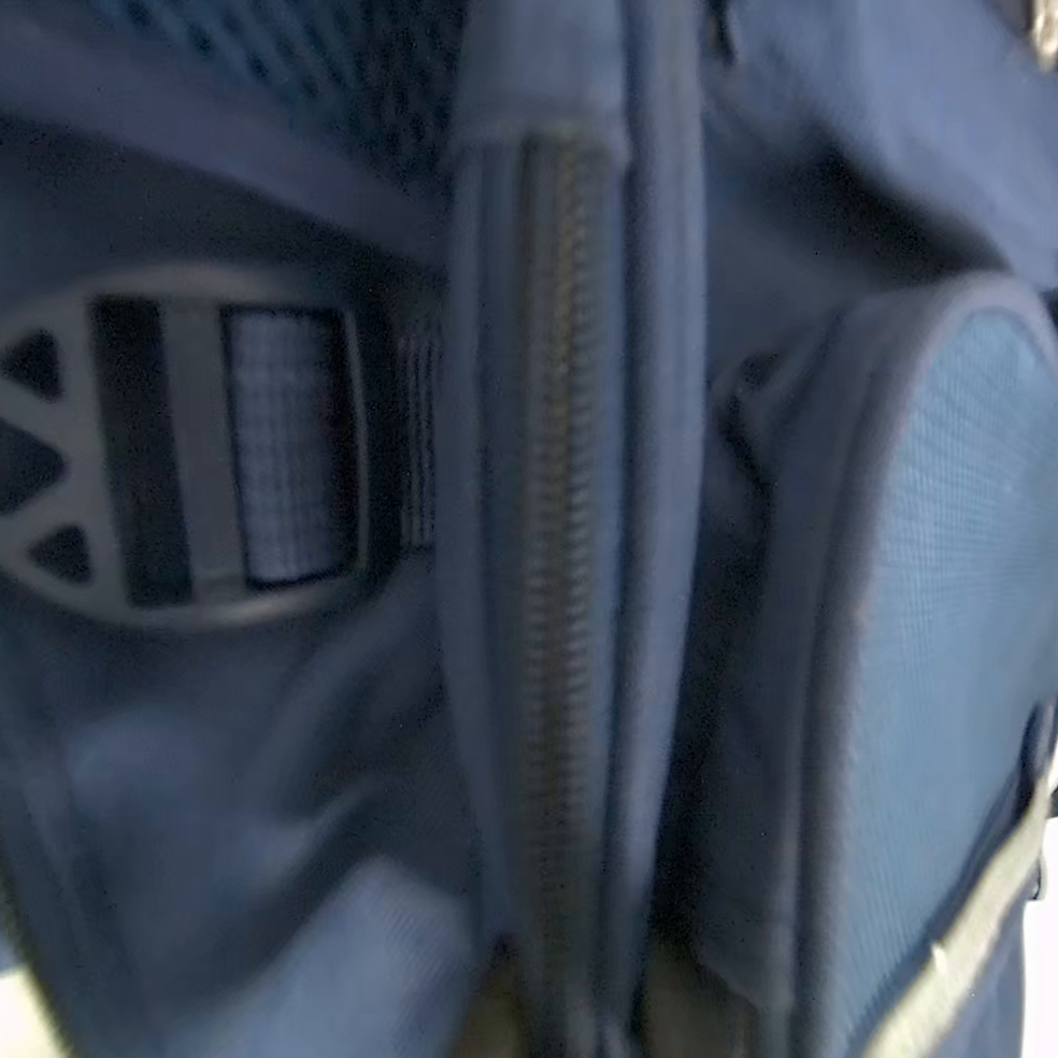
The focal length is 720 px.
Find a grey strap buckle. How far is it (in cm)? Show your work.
Pixel: (163, 455)
Opposite edges: (149, 268), (178, 628)
Apparent size = sqrt((178 - 149)**2 + (628 - 268)**2) = 361 px
Physical size ~ 3.4 cm
Distance = focal length * physical size / apparent size = 720 * 3.4 / 361 = 6.8 cm
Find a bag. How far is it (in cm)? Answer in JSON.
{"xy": [271, 469], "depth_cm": 7.6}
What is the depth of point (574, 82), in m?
0.058
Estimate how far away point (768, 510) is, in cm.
7.5
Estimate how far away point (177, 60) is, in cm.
6.1
